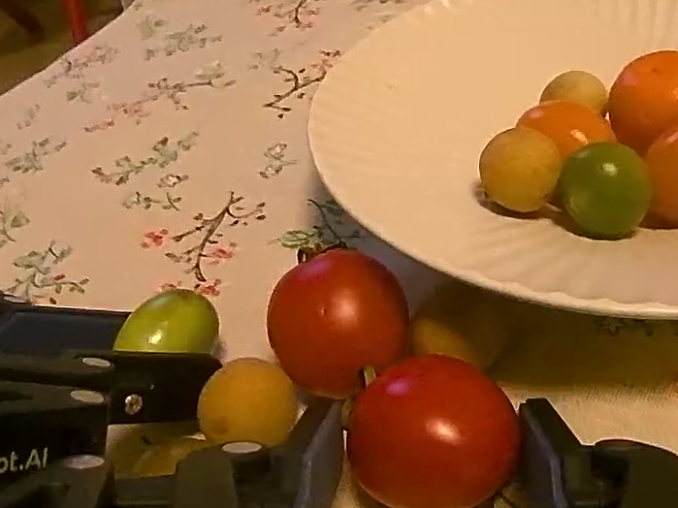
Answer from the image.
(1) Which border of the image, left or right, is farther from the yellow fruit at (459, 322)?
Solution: left
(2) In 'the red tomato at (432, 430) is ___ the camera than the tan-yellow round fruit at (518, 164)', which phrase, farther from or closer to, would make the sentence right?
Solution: closer to
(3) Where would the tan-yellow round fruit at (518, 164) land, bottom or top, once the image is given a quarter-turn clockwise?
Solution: bottom
